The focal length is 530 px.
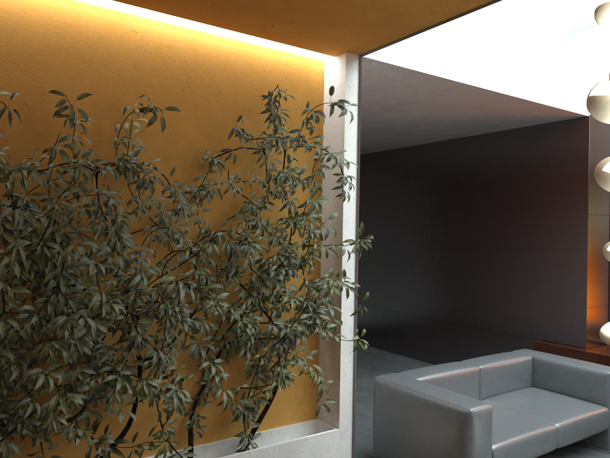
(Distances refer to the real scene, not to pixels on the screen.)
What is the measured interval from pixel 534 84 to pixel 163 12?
349cm

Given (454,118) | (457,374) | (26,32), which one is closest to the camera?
(26,32)

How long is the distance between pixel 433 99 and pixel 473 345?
10.7 ft

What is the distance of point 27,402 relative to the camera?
8.57ft

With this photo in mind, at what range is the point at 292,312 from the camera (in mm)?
3713

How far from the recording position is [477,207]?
258 inches

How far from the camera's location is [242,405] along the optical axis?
3253 millimetres

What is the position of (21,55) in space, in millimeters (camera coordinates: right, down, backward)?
(-1479, -905, -2753)

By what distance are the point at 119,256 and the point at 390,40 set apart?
7.04ft

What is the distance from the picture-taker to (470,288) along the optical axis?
6627mm

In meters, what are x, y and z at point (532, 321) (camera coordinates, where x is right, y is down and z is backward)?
(2.55, 1.03, -5.92)

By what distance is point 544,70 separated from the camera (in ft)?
16.4

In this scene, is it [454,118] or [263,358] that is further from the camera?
[454,118]

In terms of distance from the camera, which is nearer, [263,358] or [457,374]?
[263,358]

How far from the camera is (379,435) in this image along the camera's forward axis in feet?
13.0

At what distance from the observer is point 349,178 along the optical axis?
3.49m

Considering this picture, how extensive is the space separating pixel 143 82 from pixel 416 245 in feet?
16.7

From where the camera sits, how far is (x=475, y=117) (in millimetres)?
5595

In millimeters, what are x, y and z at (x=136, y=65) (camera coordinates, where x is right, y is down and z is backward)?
(-985, -953, -3091)

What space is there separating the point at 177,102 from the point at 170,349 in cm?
148

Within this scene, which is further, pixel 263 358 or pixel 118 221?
pixel 263 358

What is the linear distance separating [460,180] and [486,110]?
1.61 meters

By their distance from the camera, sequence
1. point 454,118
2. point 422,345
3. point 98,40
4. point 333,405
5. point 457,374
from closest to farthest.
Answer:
point 98,40 → point 333,405 → point 457,374 → point 454,118 → point 422,345
